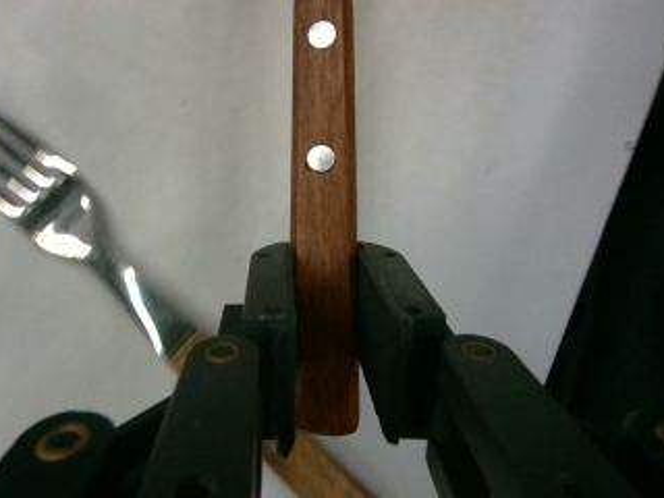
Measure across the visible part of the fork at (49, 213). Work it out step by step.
Real size ~ 2.4 cm
Edge pixels: (30, 236), (81, 178)
Size in the image = sqrt((81 - 30)**2 + (236 - 178)**2) = 77 px
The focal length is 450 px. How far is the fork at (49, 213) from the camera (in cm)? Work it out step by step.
Distance from the camera = focal length * real size / size in the image = 450 * 2.4 / 77 = 14.0 cm
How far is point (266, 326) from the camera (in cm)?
6.8
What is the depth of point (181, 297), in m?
0.142
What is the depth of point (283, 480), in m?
0.128
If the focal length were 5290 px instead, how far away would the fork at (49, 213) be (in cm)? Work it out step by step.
Distance from the camera = focal length * real size / size in the image = 5290 * 2.4 / 77 = 164.9 cm
